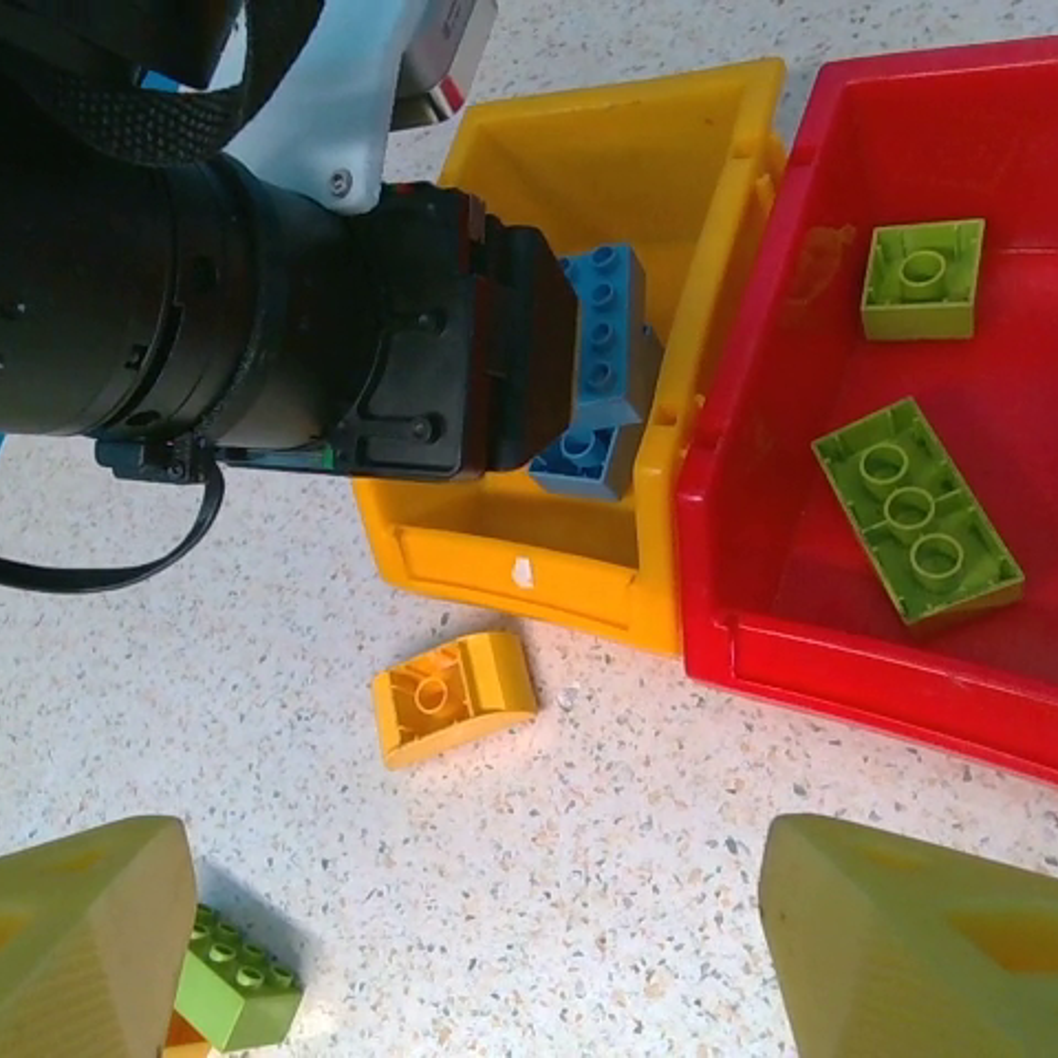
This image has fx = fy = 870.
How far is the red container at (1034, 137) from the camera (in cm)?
23.4
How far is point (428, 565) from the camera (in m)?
0.310
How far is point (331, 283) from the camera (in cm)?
17.3
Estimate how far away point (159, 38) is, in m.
0.111
